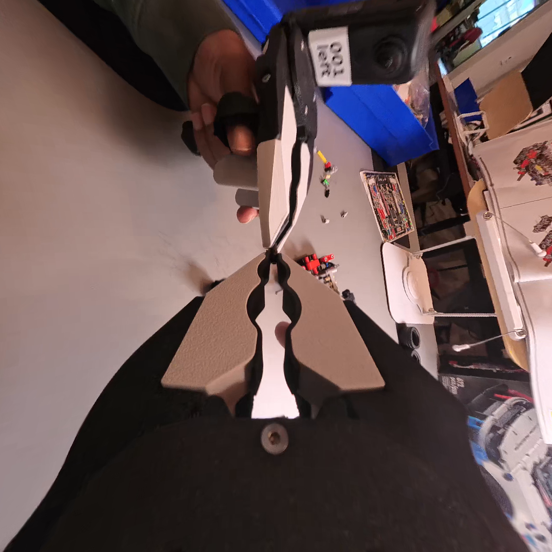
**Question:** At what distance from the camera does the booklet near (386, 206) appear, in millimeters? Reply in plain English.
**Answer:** The distance from the camera to the booklet near (386, 206) is 540 millimeters.

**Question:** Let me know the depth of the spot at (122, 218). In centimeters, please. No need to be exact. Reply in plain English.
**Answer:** From where the picture was taken, the spot at (122, 218) is about 20 centimeters away.

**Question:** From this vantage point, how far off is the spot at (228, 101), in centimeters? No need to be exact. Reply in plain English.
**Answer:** Looking through the camera, the spot at (228, 101) is about 15 centimeters away.

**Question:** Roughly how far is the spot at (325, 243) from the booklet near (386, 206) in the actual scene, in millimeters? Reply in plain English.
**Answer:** Straight-line distance, the spot at (325, 243) to the booklet near (386, 206): 276 millimeters.

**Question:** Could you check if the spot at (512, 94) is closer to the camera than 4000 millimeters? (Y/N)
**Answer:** Y

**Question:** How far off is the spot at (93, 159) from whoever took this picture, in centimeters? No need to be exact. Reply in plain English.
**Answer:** Relative to the camera, the spot at (93, 159) sits at a depth of 19 centimeters.

